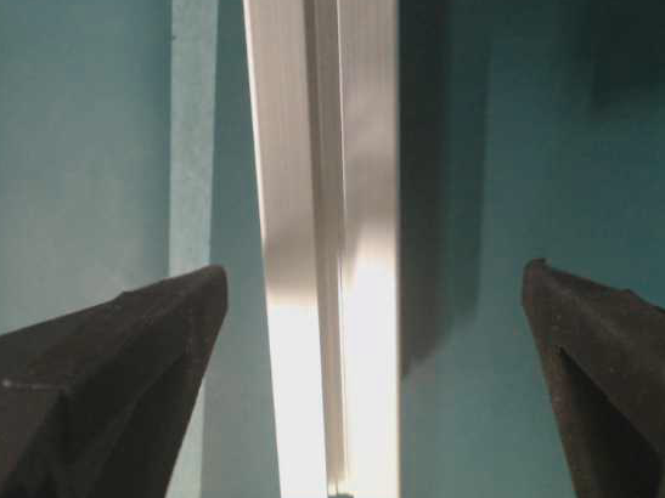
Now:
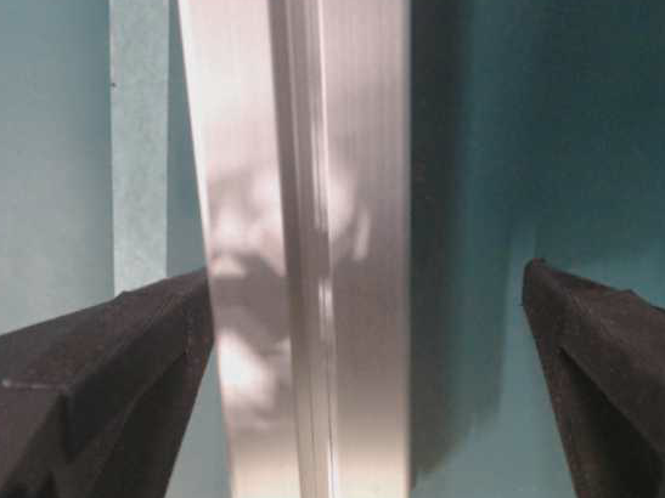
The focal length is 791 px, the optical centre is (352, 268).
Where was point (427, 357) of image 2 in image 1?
[420, 261]
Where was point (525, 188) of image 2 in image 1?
[497, 121]
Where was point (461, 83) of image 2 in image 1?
[446, 36]
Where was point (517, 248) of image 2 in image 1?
[491, 170]
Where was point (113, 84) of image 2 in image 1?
[174, 37]
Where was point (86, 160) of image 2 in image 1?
[151, 99]
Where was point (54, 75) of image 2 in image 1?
[128, 31]
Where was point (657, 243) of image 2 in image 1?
[602, 166]
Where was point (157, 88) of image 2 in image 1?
[208, 40]
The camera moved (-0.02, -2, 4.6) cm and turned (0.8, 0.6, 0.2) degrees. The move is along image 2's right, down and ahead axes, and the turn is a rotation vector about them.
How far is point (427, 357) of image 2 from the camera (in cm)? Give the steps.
Match in image 1: (420, 261)
Lens distortion: small
With the camera's turn undone = (420, 261) rotated by (-0.8, -0.6, -0.2) degrees = (412, 272)
Shift in y = 272 - 357 = -85 px
Pixels from centre = 272 - 268 = 4 px
Depth = (focal length * move down - pixels from centre * move ahead) / shift = (791 * (-2) - 4 * 4.6) / (-85) = (-1582 - 18.4) / (-85) = -1600.4 / (-85) = 18.8 cm
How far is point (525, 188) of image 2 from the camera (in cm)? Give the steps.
Match in image 1: (497, 121)
Lens distortion: small
With the camera's turn undone = (497, 121) rotated by (-0.8, -0.6, -0.2) degrees = (488, 132)
Shift in y = 132 - 188 = -56 px
Pixels from centre = 132 - 268 = -136 px
Depth = (focal length * move down - pixels from centre * move ahead) / shift = (791 * (-2) - (-136) * 4.6) / (-56) = (-1582 - (-625.6)) / (-56) = -956.4 / (-56) = 17.1 cm
